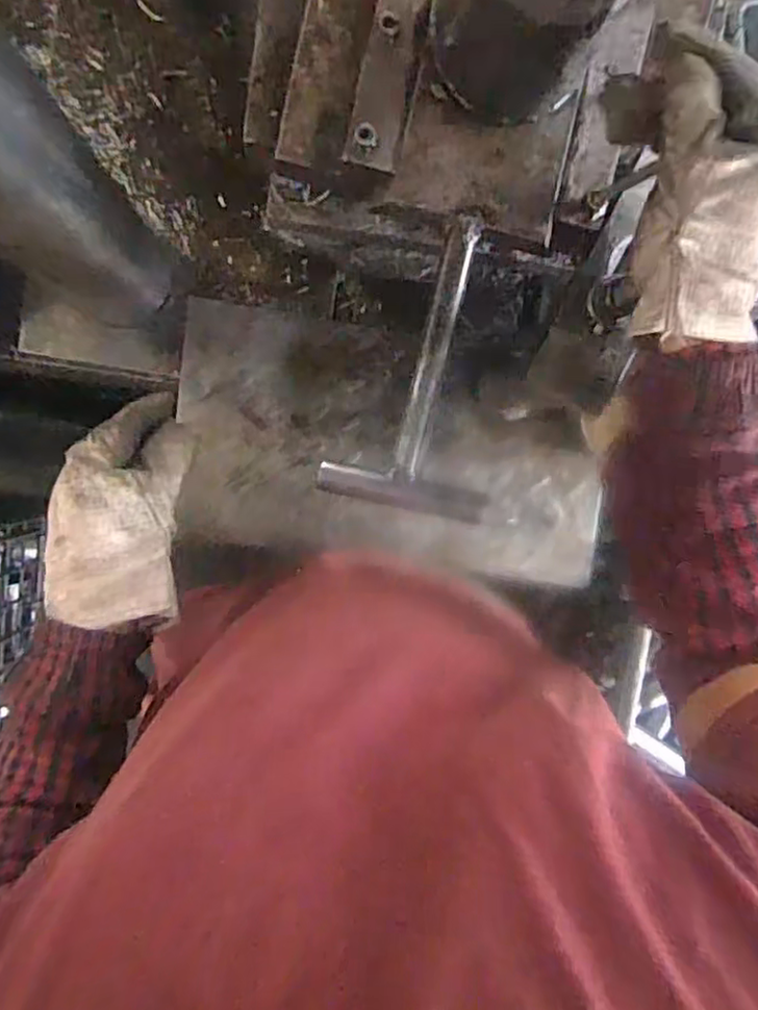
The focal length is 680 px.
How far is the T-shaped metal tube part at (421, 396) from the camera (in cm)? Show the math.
Edges: (457, 218), (463, 523)
Physical size: about 22.9 cm
Size in the image = sqrt((463 - 457)^2 + (523 - 218)^2) = 305 px
Depth = focal length * physical size / size in the image = 680 * 22.9 / 305 = 51.1 cm
